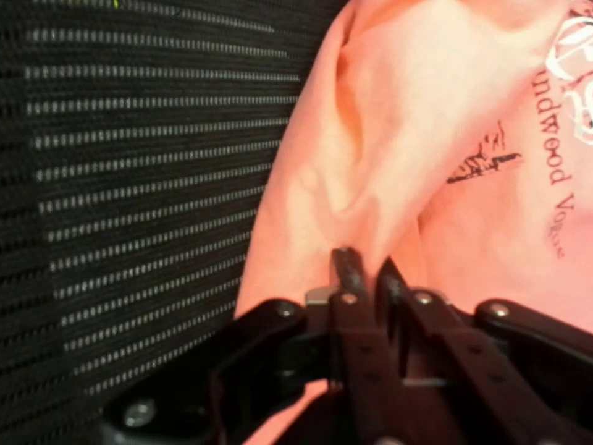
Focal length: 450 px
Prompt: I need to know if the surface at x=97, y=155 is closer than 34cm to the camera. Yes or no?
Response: yes

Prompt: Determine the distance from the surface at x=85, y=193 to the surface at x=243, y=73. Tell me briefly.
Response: Close to 8cm.

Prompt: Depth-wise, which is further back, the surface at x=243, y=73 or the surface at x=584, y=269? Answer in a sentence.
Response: I think the surface at x=584, y=269.

